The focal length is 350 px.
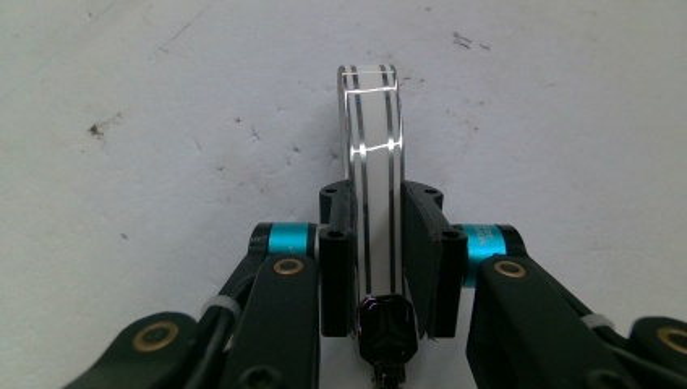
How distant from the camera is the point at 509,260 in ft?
0.225

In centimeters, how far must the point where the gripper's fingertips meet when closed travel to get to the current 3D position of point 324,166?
2.6

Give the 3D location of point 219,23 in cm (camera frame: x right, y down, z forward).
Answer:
(-5.2, -7.1, 14.6)

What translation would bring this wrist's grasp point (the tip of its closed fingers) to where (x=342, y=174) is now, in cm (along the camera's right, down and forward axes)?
(-1.0, -1.5, 0.9)

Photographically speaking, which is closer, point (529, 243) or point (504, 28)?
point (529, 243)

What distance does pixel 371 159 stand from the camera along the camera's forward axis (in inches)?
3.52

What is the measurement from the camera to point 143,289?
0.109 m

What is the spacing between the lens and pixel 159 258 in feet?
0.369

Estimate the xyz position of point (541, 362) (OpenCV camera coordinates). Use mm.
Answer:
(26, 22, 46)

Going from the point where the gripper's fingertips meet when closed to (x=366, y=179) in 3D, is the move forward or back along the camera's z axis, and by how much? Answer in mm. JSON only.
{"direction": "back", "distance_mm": 24}

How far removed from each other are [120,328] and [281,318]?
0.080 meters

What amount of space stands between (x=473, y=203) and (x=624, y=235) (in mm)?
51

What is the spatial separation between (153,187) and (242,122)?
0.038m

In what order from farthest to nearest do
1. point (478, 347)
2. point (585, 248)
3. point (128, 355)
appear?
1. point (585, 248)
2. point (478, 347)
3. point (128, 355)

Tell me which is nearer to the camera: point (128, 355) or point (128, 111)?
point (128, 355)

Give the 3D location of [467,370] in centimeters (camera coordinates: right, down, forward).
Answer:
(3.6, 5.1, 10.2)

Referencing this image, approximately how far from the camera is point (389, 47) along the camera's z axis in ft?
0.468

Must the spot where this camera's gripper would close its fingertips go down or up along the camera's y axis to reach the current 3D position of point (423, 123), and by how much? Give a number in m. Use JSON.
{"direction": "up", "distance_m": 0.034}

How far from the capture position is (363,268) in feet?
0.288

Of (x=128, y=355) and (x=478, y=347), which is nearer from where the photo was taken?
(x=128, y=355)

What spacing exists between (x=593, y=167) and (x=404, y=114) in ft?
0.231

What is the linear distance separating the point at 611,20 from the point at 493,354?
0.522 feet

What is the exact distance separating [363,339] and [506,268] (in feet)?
0.129

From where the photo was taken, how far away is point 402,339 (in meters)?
0.087

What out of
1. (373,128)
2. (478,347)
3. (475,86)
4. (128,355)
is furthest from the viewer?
(475,86)

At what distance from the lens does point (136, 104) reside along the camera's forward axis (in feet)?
0.434

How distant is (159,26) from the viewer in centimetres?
14.5
